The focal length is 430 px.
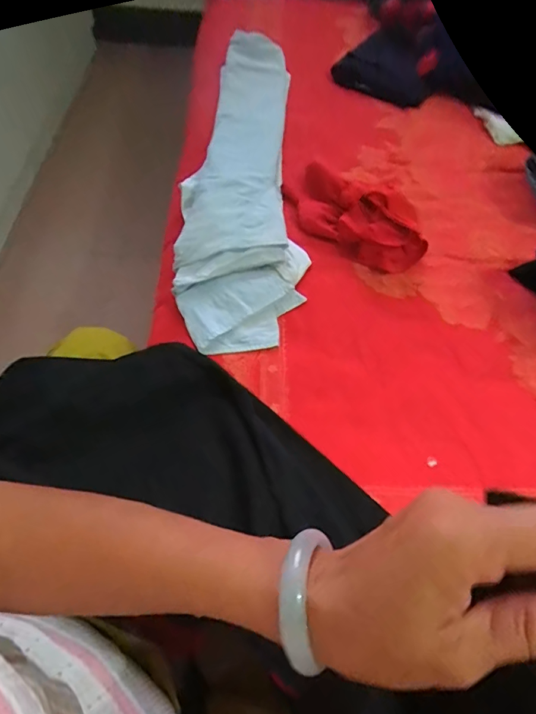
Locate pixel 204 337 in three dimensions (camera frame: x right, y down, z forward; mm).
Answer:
(-74, -22, 501)

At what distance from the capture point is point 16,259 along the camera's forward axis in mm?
989

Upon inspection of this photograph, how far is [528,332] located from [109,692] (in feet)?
1.916

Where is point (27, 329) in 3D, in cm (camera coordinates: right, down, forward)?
(-68.1, -7.8, 122.7)

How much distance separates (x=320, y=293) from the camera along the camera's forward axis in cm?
55.5

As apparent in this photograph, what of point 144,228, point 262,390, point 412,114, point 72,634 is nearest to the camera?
point 72,634

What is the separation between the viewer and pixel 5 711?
18.7cm

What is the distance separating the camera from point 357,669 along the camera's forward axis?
0.572 ft

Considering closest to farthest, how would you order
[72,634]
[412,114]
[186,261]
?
[72,634] < [186,261] < [412,114]

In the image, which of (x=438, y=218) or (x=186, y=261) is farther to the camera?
(x=438, y=218)

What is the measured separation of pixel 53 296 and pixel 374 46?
3.149 feet

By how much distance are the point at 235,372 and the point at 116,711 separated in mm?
307

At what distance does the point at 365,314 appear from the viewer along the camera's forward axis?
551 millimetres

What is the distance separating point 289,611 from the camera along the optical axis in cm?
19.0

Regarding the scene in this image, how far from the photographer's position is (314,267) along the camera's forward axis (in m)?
0.571

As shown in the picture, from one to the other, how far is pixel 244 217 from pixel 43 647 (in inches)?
18.97

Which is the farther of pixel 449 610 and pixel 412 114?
pixel 412 114

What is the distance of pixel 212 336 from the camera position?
507 millimetres

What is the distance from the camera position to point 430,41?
2.705ft

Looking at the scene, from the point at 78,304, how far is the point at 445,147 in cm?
101.7

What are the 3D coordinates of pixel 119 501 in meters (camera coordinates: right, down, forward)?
(-0.091, 0.088, 0.265)

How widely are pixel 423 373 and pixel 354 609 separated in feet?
1.283

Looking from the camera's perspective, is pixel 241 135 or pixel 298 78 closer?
pixel 241 135
